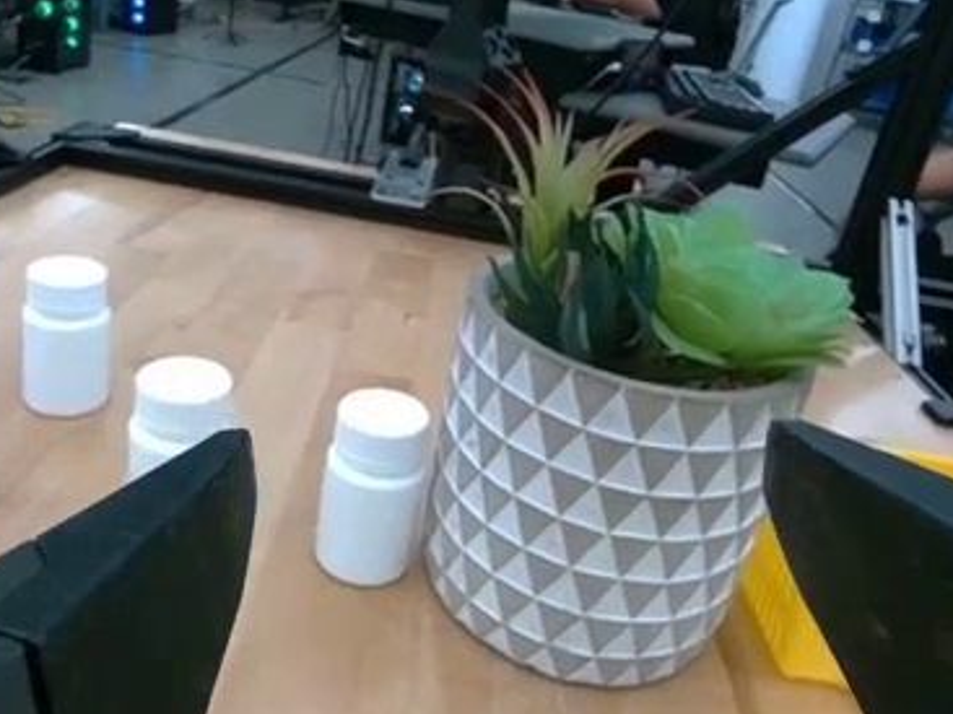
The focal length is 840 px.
Q: camera view, up or down, to get the fingers pointed at the plant seen at (629, 453)
A: down
Q: The plant seen at (629, 453) is on the left or the right of the end effector?
A: right
Q: How far does the arm still need to advance before the fingertips are even with the plant seen at (629, 453)? Measure in cm. Number only.
A: 13.9
